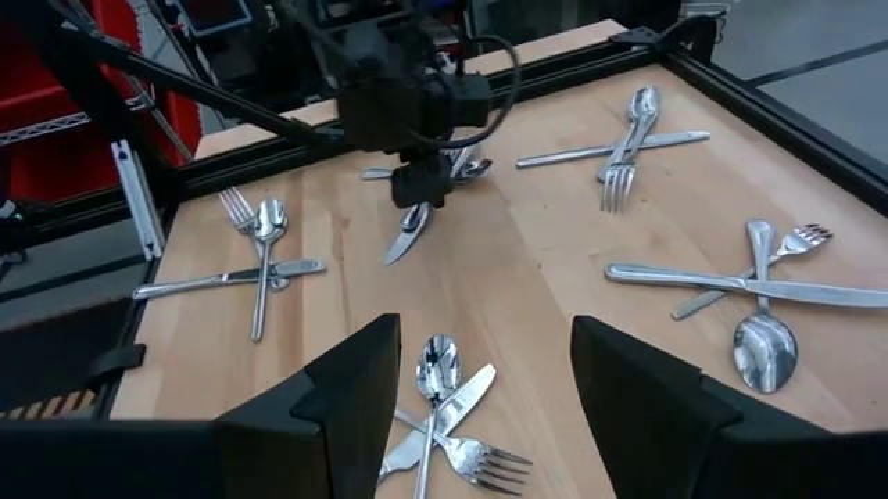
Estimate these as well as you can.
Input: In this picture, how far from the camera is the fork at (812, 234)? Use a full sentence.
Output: In this image, the depth of the fork at (812, 234) is roughly 15.2 inches.
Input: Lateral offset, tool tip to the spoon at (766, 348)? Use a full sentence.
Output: The sideways correction needed to align the end effector with the spoon at (766, 348) is 8.6 inches to the right.
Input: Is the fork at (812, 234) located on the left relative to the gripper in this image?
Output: No
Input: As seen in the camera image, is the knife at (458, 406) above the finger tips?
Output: No.
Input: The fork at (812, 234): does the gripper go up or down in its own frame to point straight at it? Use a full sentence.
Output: In gripper coordinates, the vertical direction toward the fork at (812, 234) is down.
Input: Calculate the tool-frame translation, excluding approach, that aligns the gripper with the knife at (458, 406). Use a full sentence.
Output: To center the knife at (458, 406) on the tool axis, the gripper moves 0.1 inches to the left and 6.9 inches down.
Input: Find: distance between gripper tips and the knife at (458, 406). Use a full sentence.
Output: The gap between the jaw tips and the knife at (458, 406) is about 9.9 inches.
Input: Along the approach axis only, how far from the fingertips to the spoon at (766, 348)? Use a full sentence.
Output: Along the tool axis, the spoon at (766, 348) sits beyond the tool tip by 7.1 inches.
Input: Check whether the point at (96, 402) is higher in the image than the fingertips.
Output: No.
